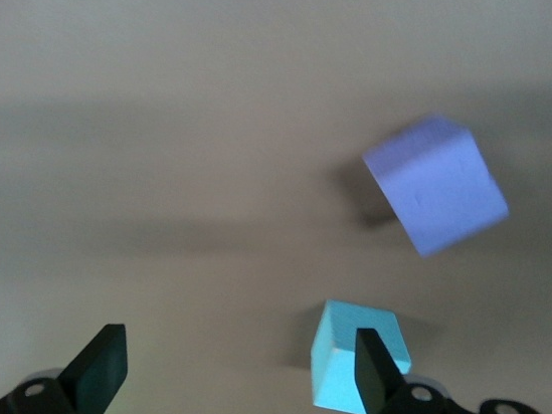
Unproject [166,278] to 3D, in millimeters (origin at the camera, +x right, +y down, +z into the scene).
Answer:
(-96, 63, 339)

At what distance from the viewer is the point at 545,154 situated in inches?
11.09

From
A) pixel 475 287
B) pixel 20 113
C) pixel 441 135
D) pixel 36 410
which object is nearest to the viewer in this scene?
pixel 36 410

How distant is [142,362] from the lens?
1.249ft

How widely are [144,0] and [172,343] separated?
0.291m

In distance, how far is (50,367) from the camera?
0.390 metres

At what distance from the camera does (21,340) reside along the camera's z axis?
377mm

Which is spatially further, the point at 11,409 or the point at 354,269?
the point at 354,269

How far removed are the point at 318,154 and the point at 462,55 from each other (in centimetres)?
11.5

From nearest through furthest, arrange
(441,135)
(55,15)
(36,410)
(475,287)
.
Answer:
(36,410) < (441,135) < (55,15) < (475,287)

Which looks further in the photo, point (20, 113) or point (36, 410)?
point (20, 113)

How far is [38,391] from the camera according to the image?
10.2cm

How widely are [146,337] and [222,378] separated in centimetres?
8.5

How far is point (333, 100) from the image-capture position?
0.894 ft

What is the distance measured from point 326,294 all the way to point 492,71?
21.0 cm

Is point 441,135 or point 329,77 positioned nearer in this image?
point 441,135

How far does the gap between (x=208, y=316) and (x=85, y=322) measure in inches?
4.70

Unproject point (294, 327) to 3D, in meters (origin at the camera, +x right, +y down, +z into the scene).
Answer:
(0.016, 0.108, 0.354)

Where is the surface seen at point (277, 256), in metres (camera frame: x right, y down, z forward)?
(0.001, 0.041, 0.325)

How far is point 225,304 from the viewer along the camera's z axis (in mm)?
347

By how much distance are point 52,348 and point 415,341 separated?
1.141 feet

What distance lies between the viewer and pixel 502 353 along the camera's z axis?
354 millimetres

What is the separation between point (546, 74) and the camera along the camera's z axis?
26.0 centimetres
